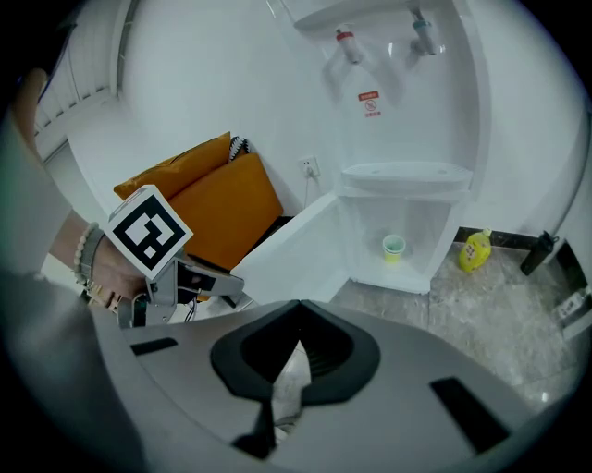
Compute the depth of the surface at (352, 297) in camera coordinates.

~19.2 inches

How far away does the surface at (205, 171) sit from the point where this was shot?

~19.2 inches

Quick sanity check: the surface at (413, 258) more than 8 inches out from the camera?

Yep

